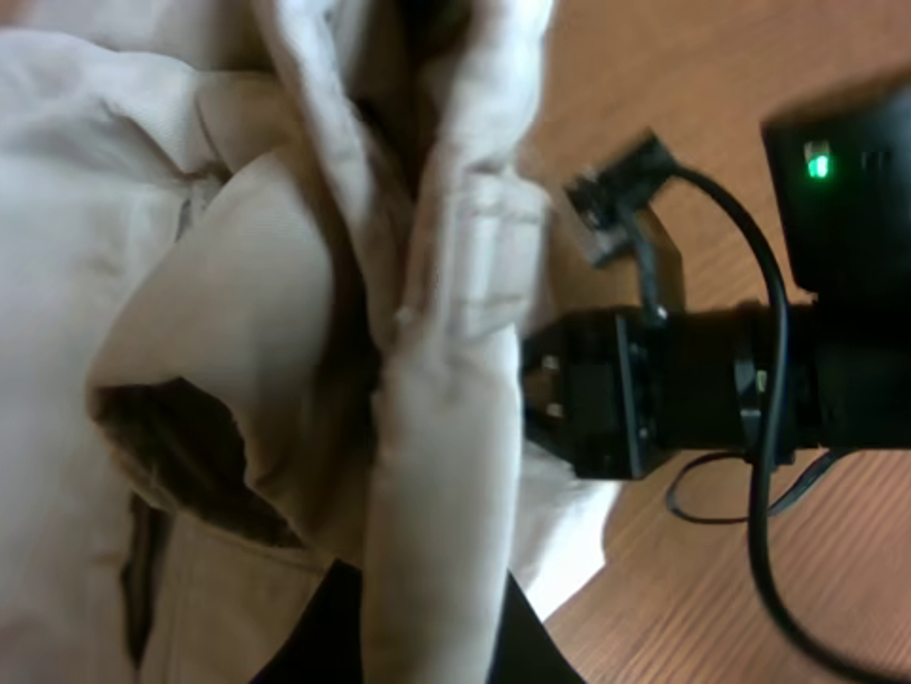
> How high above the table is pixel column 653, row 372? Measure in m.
0.099 m
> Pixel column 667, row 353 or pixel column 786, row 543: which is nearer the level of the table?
pixel column 786, row 543
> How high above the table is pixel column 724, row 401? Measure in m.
0.120 m
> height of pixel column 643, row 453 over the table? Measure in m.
0.099 m
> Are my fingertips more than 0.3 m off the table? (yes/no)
no
